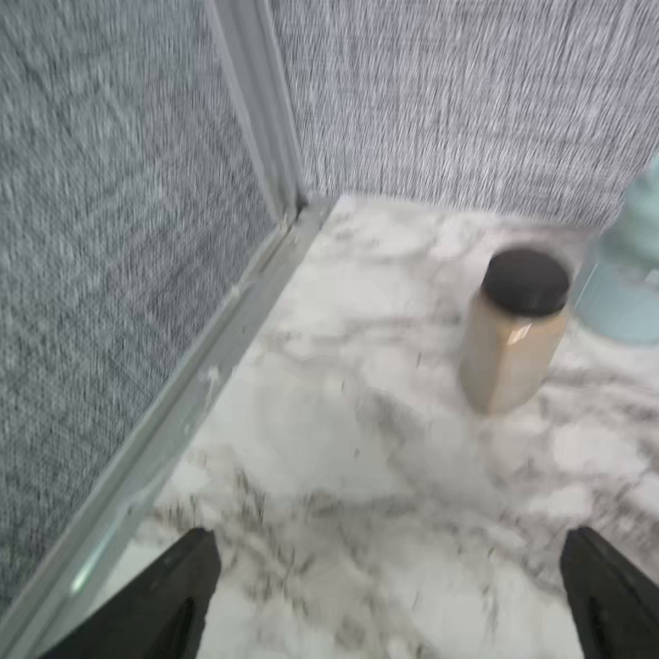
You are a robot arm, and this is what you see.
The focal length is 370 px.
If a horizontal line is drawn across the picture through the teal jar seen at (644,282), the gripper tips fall below it.
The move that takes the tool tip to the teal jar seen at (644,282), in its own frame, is 171 mm to the right, 8 mm up and 167 mm forward.
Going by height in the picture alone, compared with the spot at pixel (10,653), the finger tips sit higher.
